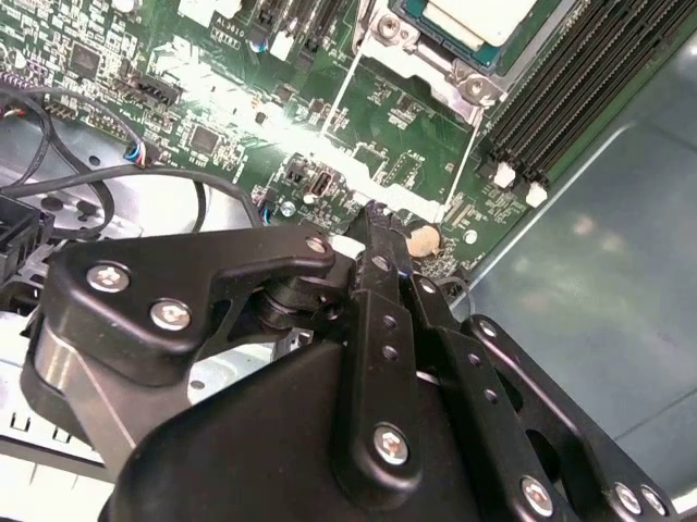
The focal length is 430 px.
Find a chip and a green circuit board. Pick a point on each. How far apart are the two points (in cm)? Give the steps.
Chip: pixel (85, 60), depth ≈ 18.7 cm
Green circuit board: pixel (243, 114), depth ≈ 20.1 cm
Offset across the image ≈ 6.9 cm
Depth offset = 20.1 - 18.7 = 1.4 cm
Total distance = sqrt(offset across the image^2 + depth offset^2) = sqrt(6.9^2 + 1.4^2) = 7.0 cm
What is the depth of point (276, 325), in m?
0.108
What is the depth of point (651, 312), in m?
0.248
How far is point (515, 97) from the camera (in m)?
0.196
